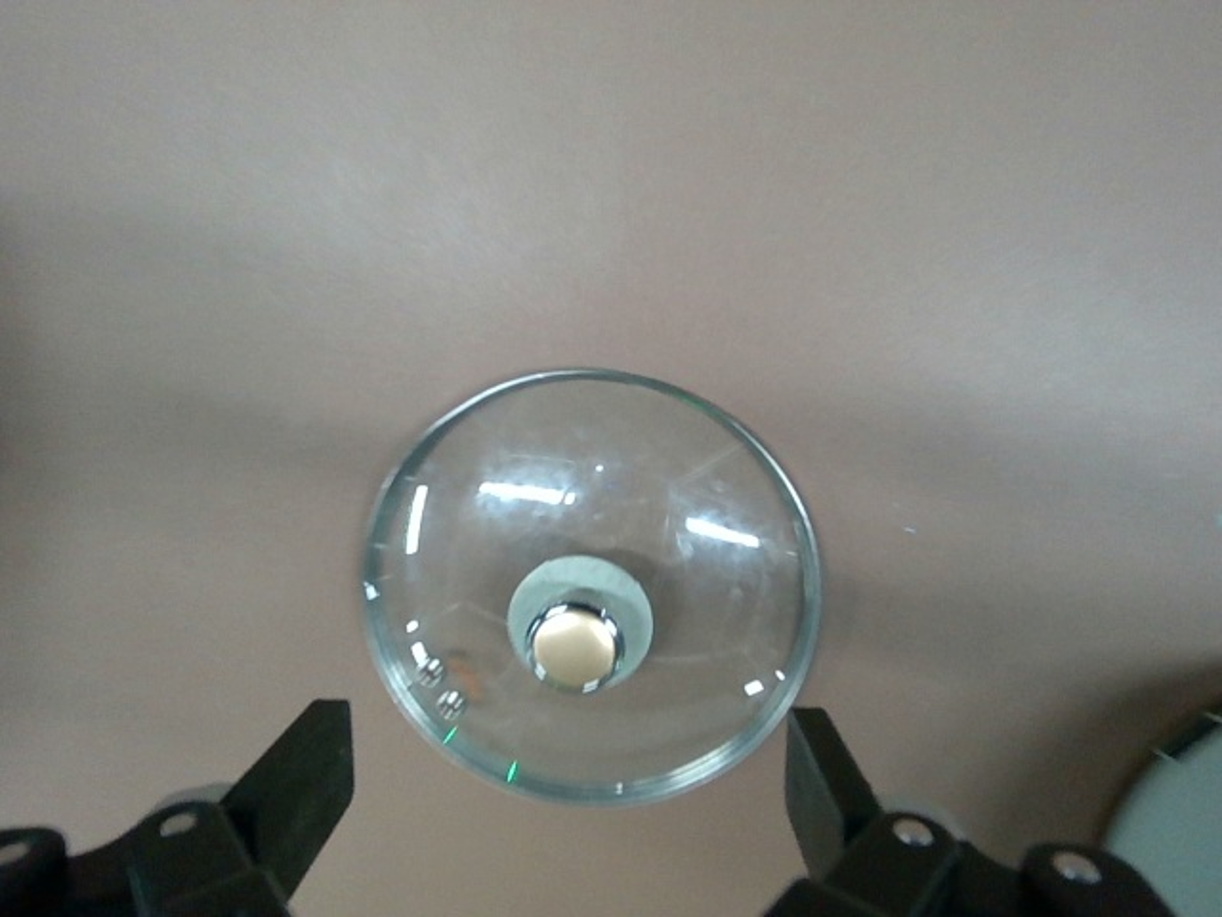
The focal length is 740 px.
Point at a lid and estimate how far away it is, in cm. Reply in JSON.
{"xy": [592, 574], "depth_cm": 35.4}
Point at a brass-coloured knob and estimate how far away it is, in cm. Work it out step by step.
Pixel: (581, 644)
Endpoints: (531, 649), (615, 649)
Span in the image = 615 - 531 = 84 px
Physical span ≈ 3.9 cm
Depth = focal length * physical span / span in the image = 740 * 3.9 / 84 = 34.4 cm
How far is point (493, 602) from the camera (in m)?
0.397
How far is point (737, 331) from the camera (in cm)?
36.3
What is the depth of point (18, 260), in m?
0.378
